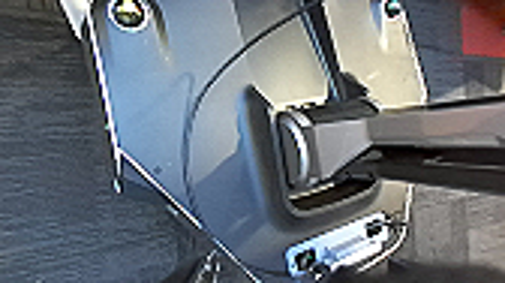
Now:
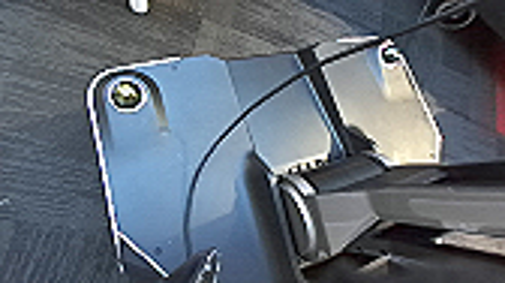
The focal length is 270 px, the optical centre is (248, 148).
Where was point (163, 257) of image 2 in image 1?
[163, 176]
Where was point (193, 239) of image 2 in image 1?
[192, 164]
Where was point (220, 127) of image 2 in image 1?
[222, 59]
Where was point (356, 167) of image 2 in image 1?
[351, 107]
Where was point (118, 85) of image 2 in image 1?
[119, 0]
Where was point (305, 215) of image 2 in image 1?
[300, 144]
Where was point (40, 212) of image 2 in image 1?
[27, 137]
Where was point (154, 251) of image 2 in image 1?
[154, 169]
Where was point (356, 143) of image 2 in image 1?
[350, 89]
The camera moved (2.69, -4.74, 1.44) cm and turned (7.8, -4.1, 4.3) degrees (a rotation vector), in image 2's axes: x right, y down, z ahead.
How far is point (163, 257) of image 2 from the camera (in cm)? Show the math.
Same point in image 1: (163, 176)
Lens distortion: small
With the camera's turn undone = (163, 176) rotated by (-7.8, 4.1, -4.3) degrees = (186, 219)
Shift in y = 219 - 257 = -38 px
Pixels from centre = 219 - 148 = 71 px
Depth = (focal length · move down - pixels from centre · move ahead) / shift = (270 · (-4.74) - 71 · 1.44) / (-38) = (-1279.8 - 102.24) / (-38) = -1382.04 / (-38) = 36.4 cm
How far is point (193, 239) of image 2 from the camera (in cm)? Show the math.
Same point in image 1: (192, 164)
Lens distortion: small
With the camera's turn undone = (192, 164) rotated by (-7.8, 4.1, -4.3) degrees = (214, 204)
Shift in y = 204 - 239 = -35 px
Pixels from centre = 204 - 148 = 56 px
Depth = (focal length · move down - pixels from centre · move ahead) / shift = (270 · (-4.74) - 56 · 1.44) / (-35) = (-1279.8 - 80.64) / (-35) = -1360.44 / (-35) = 38.9 cm
